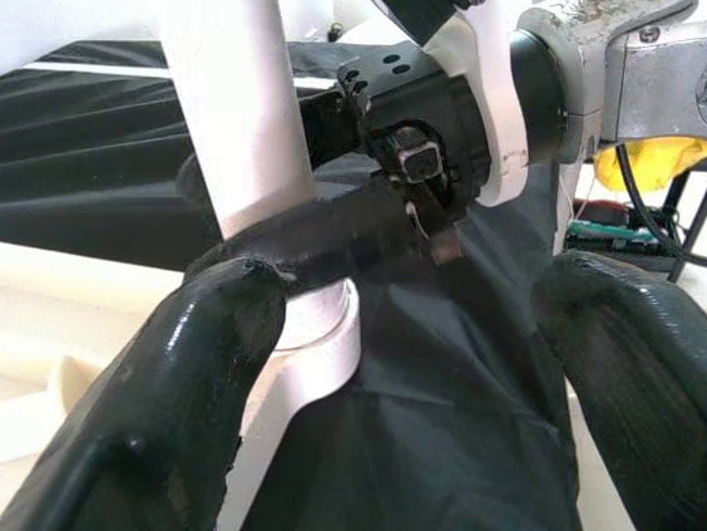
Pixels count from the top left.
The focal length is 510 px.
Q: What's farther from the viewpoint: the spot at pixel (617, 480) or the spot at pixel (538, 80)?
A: spot at pixel (538, 80)
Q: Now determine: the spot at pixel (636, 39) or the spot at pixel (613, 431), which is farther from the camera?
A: spot at pixel (636, 39)
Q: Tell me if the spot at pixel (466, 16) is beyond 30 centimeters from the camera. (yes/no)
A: No
